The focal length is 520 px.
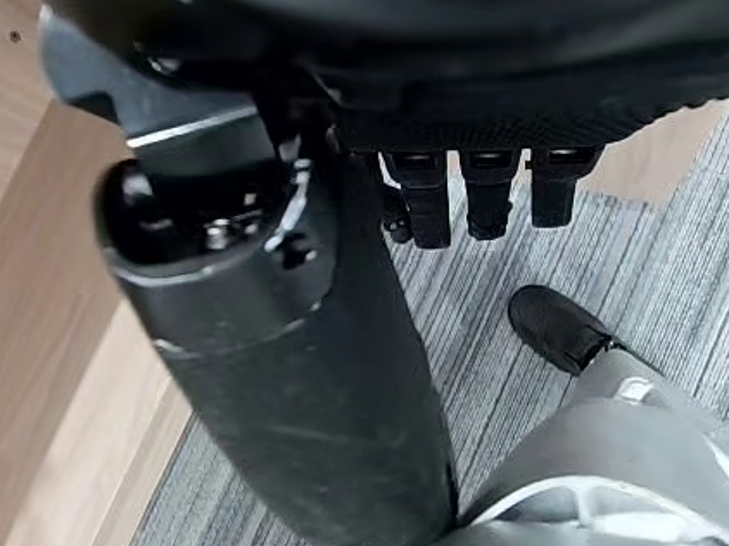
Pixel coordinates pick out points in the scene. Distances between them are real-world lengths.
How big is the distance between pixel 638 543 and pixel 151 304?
12.0cm

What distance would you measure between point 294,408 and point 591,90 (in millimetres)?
60

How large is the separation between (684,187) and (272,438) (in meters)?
0.544

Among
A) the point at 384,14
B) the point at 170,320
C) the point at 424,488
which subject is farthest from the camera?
the point at 424,488

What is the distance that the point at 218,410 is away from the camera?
8.0 centimetres

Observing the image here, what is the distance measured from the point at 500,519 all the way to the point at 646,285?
44.0 centimetres

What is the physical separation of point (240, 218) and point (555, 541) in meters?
0.107

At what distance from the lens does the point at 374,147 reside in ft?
0.245

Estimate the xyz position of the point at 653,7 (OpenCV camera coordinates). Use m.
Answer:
(0.028, -0.026, 0.048)

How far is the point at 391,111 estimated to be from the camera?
6.3 centimetres

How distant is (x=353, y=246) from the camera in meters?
0.074

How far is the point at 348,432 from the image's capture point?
8.6 centimetres

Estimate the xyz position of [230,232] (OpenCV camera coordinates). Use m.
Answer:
(-0.016, -0.005, 0.067)

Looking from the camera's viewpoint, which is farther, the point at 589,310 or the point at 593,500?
the point at 589,310

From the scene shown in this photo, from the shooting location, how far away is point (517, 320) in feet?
1.695

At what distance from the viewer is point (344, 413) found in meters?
0.083

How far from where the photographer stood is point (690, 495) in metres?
0.130

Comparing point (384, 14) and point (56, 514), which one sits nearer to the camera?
point (384, 14)

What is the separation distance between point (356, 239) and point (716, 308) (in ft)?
1.726

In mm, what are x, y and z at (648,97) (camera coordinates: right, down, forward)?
(34, -21, 59)

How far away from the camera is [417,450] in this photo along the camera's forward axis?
0.320 feet

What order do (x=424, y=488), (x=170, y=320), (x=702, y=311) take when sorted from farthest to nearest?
(x=702, y=311)
(x=424, y=488)
(x=170, y=320)
